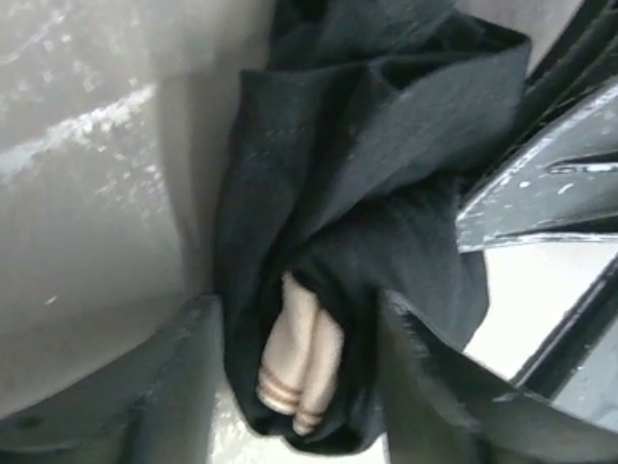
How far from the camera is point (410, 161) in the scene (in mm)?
155

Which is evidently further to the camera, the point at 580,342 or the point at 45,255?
the point at 580,342

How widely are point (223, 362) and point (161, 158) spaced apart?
5.3cm

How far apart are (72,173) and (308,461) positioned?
11.9 cm

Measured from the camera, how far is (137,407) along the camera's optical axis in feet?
0.27

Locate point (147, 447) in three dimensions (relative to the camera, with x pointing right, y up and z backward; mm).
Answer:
(-22, -29, -82)

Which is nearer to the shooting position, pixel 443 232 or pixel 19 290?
pixel 19 290

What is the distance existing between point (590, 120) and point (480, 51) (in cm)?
3.7

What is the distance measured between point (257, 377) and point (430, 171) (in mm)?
70

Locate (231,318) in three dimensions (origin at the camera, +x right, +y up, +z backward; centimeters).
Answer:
(-1.8, -2.0, -14.8)

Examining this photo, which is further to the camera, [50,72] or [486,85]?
[486,85]

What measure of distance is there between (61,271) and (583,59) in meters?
0.14

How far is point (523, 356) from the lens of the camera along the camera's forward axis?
0.28 metres

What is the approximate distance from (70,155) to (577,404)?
0.30 m

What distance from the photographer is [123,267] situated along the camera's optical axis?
134 mm

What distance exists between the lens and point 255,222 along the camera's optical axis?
14.2 cm

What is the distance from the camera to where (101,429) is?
0.232 ft

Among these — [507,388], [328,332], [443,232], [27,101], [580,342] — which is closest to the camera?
[507,388]

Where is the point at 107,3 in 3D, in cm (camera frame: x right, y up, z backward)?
(-3.9, 4.4, -11.9)

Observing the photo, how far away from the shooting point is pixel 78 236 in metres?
0.13

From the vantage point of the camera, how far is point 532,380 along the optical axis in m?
0.32

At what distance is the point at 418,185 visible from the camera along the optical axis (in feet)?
0.54

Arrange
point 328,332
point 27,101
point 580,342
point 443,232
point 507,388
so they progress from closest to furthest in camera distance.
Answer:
point 507,388
point 27,101
point 328,332
point 443,232
point 580,342
